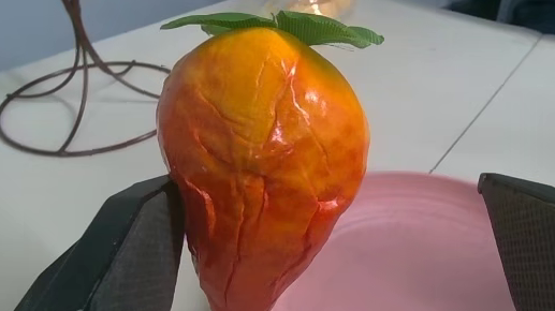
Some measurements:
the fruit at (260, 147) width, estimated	40 mm
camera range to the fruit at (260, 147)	80 mm
